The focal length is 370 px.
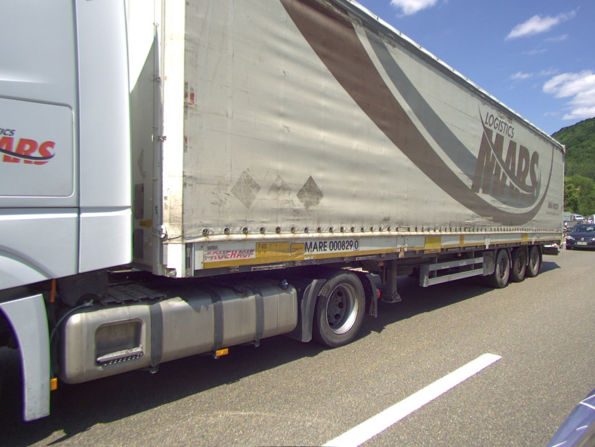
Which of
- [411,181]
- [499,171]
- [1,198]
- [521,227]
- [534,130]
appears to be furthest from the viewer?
[534,130]

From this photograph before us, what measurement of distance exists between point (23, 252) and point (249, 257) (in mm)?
1663

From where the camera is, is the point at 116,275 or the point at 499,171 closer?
the point at 116,275

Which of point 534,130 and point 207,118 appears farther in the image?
point 534,130

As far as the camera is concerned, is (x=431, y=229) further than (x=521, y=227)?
No

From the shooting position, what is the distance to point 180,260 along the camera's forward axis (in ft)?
10.3

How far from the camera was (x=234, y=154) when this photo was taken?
3326 millimetres

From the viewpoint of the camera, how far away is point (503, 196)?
8.08 m

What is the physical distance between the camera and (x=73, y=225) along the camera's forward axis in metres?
2.53

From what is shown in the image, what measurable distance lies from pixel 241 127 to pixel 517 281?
8.56 metres

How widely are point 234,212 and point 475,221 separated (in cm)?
548

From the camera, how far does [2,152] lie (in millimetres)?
2252

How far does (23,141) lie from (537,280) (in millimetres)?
10652

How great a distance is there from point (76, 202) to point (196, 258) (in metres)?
0.97

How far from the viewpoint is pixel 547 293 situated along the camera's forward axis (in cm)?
770

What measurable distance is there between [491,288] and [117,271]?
7557 mm

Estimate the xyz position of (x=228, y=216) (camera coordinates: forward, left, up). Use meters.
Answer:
(3.29, 0.62, 0.06)

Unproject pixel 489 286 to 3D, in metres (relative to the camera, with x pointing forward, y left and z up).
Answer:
(8.47, -4.38, -1.37)

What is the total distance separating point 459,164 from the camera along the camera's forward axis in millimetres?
6552

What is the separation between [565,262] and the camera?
13.7 meters

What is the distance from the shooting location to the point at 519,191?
891cm

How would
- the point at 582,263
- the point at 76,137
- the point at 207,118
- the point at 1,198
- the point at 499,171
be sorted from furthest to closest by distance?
1. the point at 582,263
2. the point at 499,171
3. the point at 207,118
4. the point at 76,137
5. the point at 1,198

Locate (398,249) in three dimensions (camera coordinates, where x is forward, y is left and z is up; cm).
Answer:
(521, -142, -34)
